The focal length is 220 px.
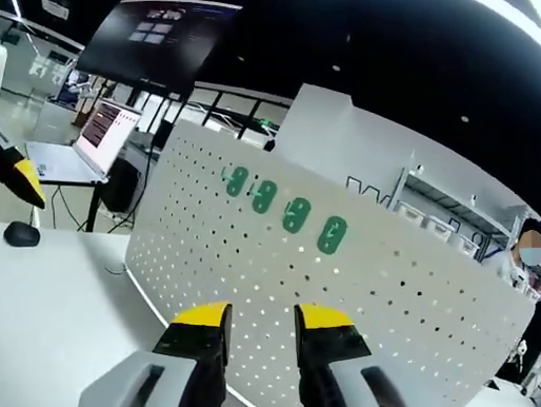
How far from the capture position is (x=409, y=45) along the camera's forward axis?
134.9 cm

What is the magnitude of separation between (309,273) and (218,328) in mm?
197

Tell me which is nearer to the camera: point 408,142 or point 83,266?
point 83,266

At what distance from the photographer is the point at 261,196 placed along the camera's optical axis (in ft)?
0.981

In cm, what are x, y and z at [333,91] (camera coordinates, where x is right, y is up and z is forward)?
(90.0, 157.0, 276.9)

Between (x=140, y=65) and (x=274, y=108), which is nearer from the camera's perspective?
(x=140, y=65)

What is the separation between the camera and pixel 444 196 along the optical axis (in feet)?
5.800

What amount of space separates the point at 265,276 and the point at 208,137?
0.244m

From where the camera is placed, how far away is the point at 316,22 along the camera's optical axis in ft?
5.568

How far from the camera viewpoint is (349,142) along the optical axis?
267.2cm

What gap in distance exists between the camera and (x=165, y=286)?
364 mm

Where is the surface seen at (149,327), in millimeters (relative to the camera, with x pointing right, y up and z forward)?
(-222, -235, 326)

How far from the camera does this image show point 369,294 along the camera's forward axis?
222 millimetres

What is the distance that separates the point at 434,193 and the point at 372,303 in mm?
2329

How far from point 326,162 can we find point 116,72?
8.449 ft

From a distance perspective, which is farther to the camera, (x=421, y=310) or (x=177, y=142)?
(x=177, y=142)

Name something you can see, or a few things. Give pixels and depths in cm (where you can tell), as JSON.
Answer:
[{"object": "pegboard", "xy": [329, 299], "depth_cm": 24.2}, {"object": "laptop screen", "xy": [108, 127], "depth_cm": 58.9}, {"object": "computer mouse", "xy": [21, 234]}, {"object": "table", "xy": [56, 310]}]

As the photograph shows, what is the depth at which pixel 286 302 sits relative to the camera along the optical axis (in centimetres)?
26.4
